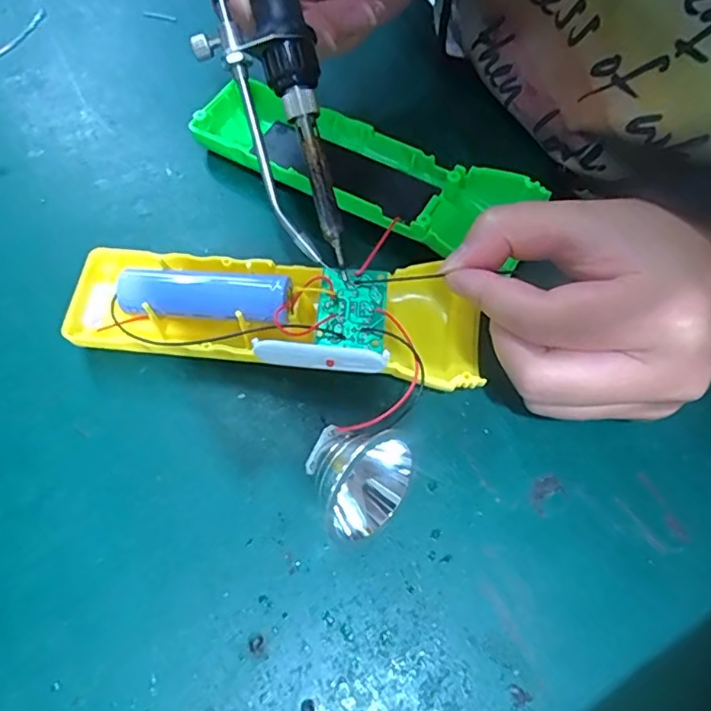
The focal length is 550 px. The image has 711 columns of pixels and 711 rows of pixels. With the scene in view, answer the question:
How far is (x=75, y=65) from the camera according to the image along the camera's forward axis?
0.30 metres

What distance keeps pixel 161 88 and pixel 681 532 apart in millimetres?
319

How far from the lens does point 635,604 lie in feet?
0.64

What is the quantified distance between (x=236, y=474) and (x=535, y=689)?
0.13m

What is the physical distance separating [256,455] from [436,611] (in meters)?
0.09

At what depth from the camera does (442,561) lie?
0.20 meters

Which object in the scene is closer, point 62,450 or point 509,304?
point 509,304

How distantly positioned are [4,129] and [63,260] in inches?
3.55

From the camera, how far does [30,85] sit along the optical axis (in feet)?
0.95

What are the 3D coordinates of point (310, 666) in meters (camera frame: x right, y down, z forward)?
(-0.015, 0.105, 0.187)

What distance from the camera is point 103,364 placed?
0.23 metres

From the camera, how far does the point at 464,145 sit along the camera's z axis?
0.933 ft

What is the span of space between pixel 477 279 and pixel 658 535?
11.8 centimetres

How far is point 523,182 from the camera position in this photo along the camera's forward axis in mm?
242

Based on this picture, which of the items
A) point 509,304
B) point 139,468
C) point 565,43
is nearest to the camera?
point 509,304

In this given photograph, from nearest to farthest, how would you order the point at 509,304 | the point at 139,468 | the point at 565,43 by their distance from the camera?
the point at 509,304 → the point at 139,468 → the point at 565,43

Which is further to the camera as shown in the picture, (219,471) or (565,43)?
(565,43)

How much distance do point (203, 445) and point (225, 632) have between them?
0.07 metres

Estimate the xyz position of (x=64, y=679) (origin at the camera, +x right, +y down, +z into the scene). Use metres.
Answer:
(-0.096, 0.107, 0.182)

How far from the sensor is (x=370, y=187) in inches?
11.39

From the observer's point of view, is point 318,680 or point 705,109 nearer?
point 318,680

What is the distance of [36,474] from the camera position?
0.21 m

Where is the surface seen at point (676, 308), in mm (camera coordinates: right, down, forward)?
(94, -14, 161)
